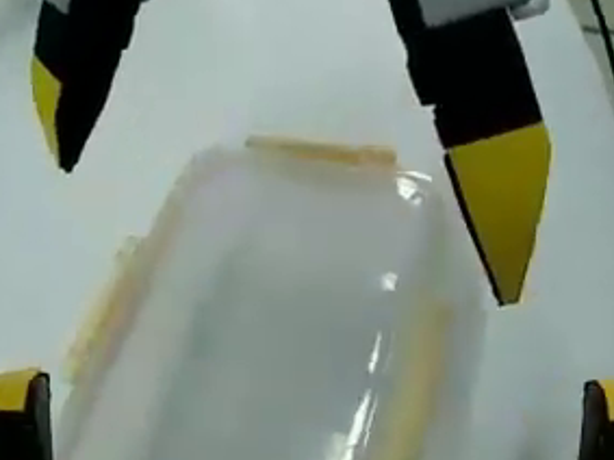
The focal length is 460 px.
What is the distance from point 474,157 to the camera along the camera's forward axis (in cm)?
9.0

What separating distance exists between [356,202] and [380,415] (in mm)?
118

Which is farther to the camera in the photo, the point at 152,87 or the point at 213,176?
the point at 152,87

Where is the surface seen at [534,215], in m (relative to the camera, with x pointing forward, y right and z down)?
(0.094, 0.051, -0.002)

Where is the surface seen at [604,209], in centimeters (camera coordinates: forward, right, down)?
(22.9, 17.4, -0.7)

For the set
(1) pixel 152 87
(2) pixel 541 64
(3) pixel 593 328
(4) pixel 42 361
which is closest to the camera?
(3) pixel 593 328

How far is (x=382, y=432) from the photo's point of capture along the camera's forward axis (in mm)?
186

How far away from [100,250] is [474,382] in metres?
0.218

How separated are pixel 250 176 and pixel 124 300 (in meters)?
0.105

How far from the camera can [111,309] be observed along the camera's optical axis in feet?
0.776

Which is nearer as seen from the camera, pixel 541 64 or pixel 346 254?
pixel 346 254

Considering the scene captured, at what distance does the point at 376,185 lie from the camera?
0.858 feet

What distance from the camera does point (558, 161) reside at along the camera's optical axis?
25.3cm

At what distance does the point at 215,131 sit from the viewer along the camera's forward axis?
30.5 centimetres

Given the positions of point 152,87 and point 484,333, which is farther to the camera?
point 152,87

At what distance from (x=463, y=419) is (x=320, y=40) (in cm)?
29.9

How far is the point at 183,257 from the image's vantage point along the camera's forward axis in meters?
0.251

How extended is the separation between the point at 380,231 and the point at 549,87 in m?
0.177

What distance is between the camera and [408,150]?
0.896ft

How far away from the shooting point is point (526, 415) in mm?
178

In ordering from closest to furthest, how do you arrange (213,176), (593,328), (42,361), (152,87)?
(593,328) → (42,361) → (213,176) → (152,87)

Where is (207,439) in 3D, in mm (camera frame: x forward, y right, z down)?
(193, -46, 97)

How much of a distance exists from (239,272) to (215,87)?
0.535ft
